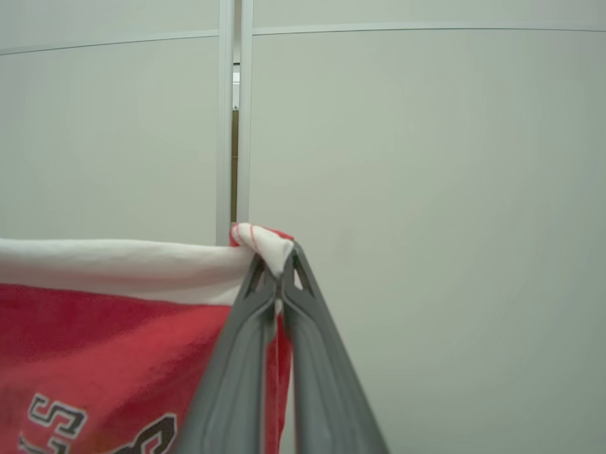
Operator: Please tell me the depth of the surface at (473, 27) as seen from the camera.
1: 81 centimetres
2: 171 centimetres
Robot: 1: 81 centimetres
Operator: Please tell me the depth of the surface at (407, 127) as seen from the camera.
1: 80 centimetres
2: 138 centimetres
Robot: 1: 80 centimetres
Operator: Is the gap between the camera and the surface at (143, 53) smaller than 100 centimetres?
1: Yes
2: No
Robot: 1: Yes
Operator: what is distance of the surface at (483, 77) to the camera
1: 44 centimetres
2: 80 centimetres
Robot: 2: 80 centimetres
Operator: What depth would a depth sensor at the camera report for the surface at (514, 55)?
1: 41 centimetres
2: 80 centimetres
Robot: 2: 80 centimetres
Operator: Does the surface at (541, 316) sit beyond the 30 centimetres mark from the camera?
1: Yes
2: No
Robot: 1: Yes
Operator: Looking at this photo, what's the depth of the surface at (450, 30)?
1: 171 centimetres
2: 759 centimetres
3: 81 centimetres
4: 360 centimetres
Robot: 3: 81 centimetres
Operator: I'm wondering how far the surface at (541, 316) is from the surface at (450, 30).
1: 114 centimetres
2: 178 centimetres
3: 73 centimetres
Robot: 3: 73 centimetres
